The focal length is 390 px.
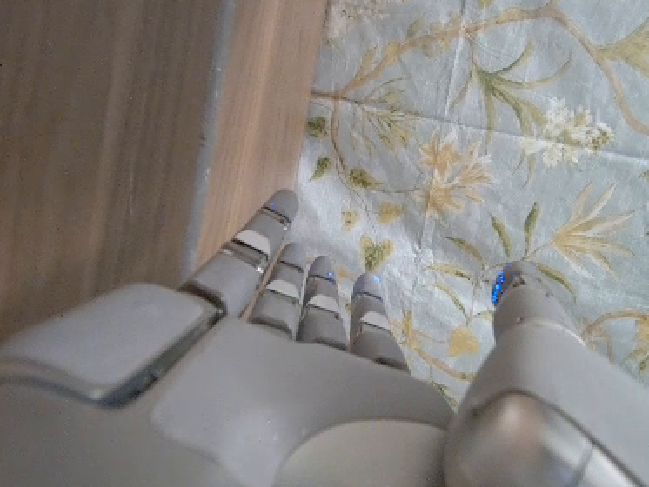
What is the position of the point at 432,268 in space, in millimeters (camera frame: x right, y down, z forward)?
(147, 31, 505)

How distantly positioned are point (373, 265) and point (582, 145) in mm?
290

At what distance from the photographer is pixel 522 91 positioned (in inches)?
17.49

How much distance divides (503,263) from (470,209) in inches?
3.15

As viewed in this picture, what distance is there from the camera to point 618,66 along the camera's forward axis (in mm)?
417

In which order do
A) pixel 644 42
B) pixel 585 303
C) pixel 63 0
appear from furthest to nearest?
pixel 585 303 > pixel 644 42 > pixel 63 0

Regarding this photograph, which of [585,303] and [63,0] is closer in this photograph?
[63,0]

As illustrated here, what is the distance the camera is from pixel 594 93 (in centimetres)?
42.7

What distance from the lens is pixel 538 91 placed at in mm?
440

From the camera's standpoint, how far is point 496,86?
17.71 inches

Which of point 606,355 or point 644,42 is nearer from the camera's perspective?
point 644,42

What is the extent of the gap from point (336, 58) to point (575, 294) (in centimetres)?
41.8

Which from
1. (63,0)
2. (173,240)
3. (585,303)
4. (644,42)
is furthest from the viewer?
(585,303)

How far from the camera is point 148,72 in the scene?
19.5 cm

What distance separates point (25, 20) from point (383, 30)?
16.42 inches

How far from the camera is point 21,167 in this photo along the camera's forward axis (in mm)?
142

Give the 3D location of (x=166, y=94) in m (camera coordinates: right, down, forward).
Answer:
(-0.080, -0.071, 0.210)

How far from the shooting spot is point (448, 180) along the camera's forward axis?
480 mm

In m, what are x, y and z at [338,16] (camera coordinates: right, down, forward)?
(0.020, -0.260, 0.488)

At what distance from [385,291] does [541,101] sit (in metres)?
0.289

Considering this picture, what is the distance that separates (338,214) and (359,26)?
0.216 meters

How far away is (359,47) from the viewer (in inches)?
19.03

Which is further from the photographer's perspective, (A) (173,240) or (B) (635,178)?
(B) (635,178)
